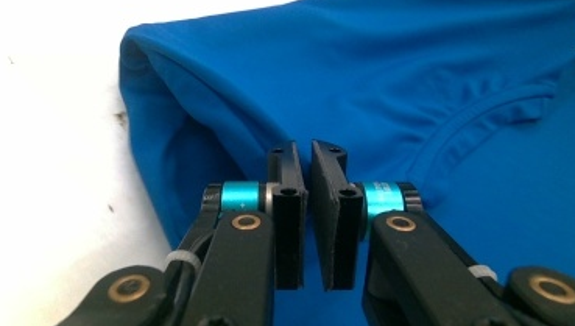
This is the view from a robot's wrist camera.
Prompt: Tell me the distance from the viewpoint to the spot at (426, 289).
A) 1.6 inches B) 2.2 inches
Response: B

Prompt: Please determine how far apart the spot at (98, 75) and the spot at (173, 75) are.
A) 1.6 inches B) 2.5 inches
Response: B

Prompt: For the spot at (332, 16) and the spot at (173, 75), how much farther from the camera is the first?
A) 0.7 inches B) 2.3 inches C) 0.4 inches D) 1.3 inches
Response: B

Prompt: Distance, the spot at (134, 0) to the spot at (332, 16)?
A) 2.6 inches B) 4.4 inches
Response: B

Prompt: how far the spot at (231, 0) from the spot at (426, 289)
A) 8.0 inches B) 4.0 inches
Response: A

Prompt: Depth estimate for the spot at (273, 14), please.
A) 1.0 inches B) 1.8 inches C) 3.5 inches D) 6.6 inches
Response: D

